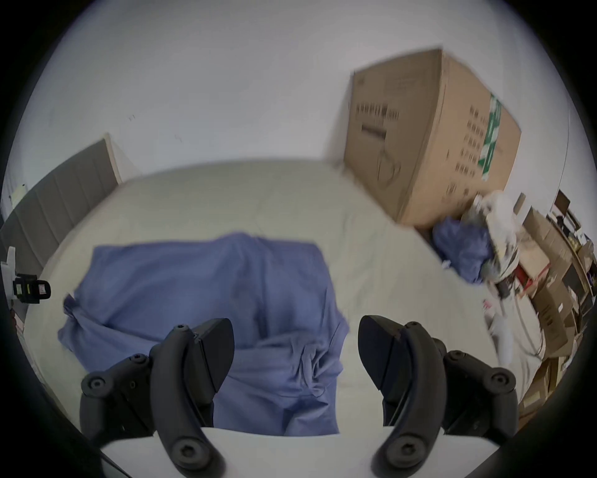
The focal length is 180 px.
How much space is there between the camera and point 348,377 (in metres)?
0.183

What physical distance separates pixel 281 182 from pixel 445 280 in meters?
0.577

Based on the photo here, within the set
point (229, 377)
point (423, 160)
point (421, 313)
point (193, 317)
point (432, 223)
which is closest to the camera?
point (229, 377)

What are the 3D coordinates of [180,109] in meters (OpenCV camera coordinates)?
(-0.624, -0.684, 0.622)

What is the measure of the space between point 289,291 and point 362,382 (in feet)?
0.575

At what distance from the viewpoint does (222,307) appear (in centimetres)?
24.7

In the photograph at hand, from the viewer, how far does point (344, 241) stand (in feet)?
1.269

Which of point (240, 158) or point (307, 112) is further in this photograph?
point (240, 158)

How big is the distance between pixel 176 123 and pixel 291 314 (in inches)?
42.20

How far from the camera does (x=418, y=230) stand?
0.448 m

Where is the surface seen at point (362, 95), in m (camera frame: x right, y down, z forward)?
(0.276, -0.624, 0.565)

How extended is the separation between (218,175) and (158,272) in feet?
1.675

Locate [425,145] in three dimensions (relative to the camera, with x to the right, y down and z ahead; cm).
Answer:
(30.1, -22.3, 31.0)

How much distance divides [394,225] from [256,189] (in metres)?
0.443

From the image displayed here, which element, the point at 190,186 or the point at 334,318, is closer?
the point at 334,318

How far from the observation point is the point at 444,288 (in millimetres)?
290

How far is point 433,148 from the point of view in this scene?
0.304 m

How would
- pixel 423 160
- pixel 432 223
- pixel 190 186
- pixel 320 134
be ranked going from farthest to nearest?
pixel 320 134, pixel 190 186, pixel 432 223, pixel 423 160

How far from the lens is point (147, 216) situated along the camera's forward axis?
43.3 cm

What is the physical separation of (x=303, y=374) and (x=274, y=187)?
53.2 centimetres

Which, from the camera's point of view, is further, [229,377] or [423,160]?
[423,160]

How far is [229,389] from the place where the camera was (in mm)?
162

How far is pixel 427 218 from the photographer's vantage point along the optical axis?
0.441m
